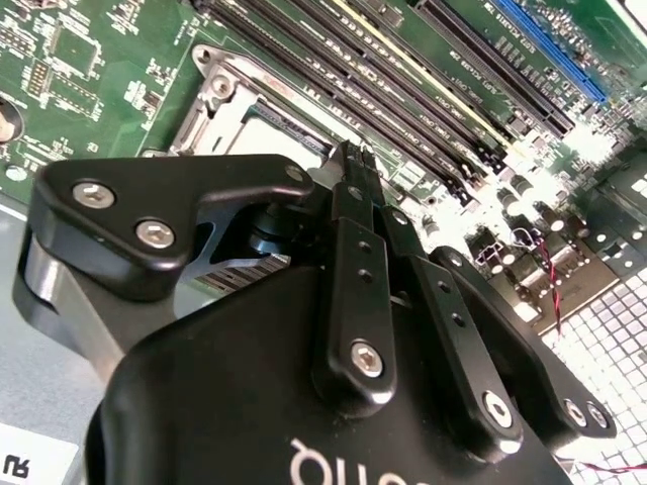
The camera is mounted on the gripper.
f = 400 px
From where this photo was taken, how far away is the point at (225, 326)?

7.0 cm

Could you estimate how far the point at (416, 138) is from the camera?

18.8 cm

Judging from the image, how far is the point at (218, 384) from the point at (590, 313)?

20.2 cm

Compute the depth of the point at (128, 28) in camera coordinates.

16.2 cm

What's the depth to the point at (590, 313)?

19.6 cm

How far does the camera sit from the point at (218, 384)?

6.0 cm

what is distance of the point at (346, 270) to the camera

8.7 cm

